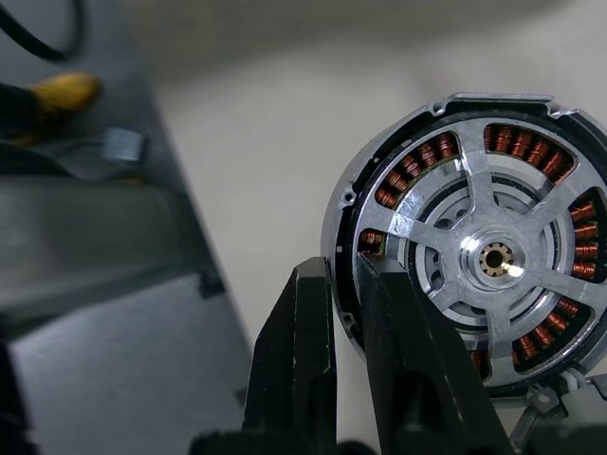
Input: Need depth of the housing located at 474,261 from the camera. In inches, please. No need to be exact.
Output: 4 inches.
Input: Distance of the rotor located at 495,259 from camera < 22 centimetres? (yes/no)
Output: Yes.
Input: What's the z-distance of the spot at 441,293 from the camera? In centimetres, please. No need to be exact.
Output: 10 centimetres.
